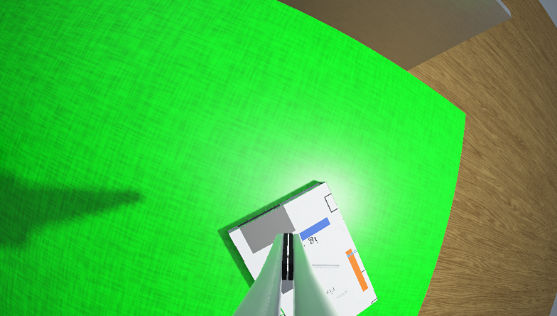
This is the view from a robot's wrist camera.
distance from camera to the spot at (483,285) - 1481 millimetres
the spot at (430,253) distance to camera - 362 millimetres
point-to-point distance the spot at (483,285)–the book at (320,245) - 2080 millimetres
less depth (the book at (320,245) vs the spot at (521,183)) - The book at (320,245)
